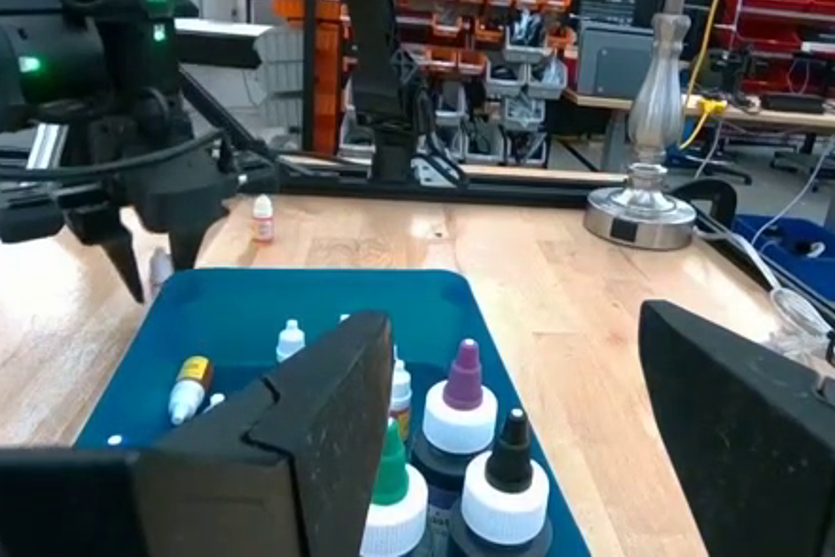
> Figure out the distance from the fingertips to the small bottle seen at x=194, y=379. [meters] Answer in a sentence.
The separation between the fingertips and the small bottle seen at x=194, y=379 measures 0.307 m.
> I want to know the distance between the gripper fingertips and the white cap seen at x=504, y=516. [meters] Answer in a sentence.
The Euclidean distance from the gripper fingertips to the white cap seen at x=504, y=516 is 0.108 m.
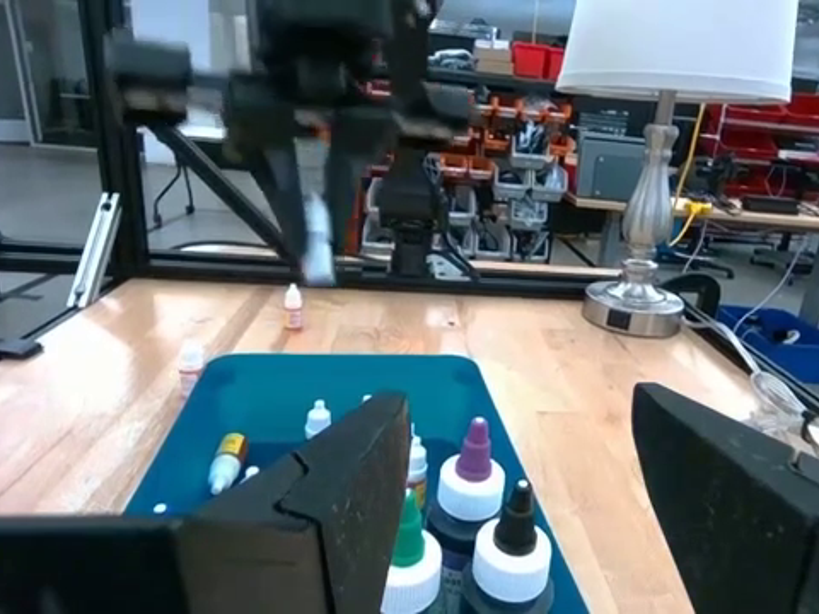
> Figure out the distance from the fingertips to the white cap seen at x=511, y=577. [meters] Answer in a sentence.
The separation between the fingertips and the white cap seen at x=511, y=577 measures 0.109 m.
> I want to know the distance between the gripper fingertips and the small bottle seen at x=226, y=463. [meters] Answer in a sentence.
The Euclidean distance from the gripper fingertips to the small bottle seen at x=226, y=463 is 0.302 m.
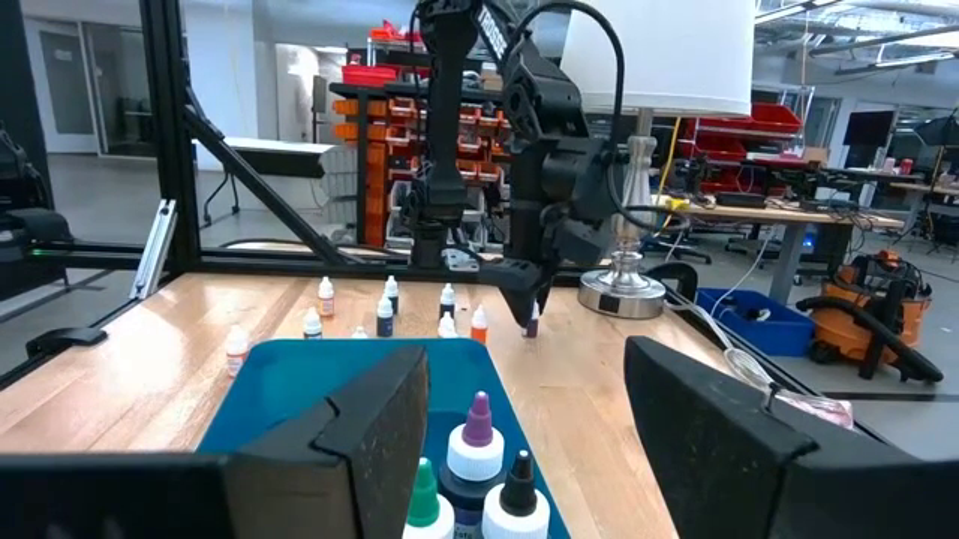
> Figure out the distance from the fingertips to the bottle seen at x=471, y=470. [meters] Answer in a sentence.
The separation between the fingertips and the bottle seen at x=471, y=470 measures 0.142 m.
